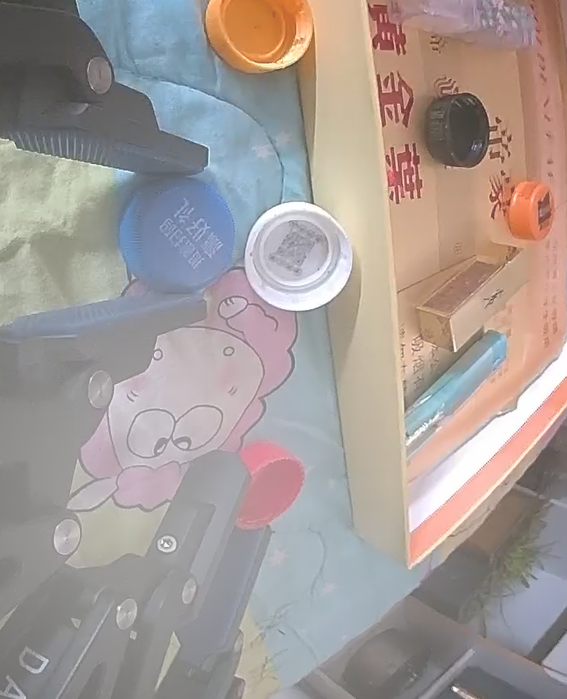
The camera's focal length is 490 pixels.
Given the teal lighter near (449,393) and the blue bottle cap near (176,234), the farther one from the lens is the teal lighter.
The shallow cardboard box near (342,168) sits 0.131 m from the camera.
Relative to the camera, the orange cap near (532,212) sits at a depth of 0.208 m.
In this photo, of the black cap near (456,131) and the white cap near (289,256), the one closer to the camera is the white cap.
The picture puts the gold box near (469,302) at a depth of 0.188 m.
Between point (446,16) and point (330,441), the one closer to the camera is point (446,16).
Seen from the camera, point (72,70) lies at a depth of 0.064 m.
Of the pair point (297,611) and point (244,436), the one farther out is point (297,611).
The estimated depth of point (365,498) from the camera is 0.198 m.
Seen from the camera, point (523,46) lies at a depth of 0.165 m.
